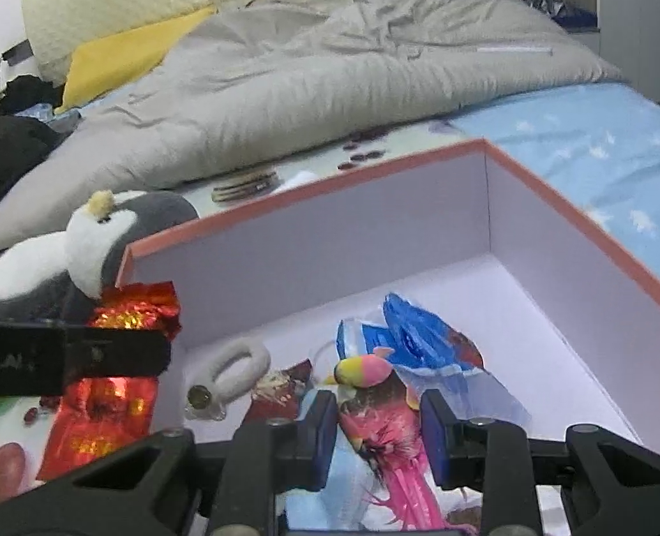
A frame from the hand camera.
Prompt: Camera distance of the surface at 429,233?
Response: 40.6 centimeters.

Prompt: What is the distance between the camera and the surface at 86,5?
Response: 157.5 centimeters.

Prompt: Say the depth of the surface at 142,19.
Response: 164.8 centimeters.

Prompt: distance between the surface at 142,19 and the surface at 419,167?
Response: 180.2 centimeters.

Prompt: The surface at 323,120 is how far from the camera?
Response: 65.3 centimeters.

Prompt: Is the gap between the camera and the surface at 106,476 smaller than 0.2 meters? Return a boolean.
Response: True

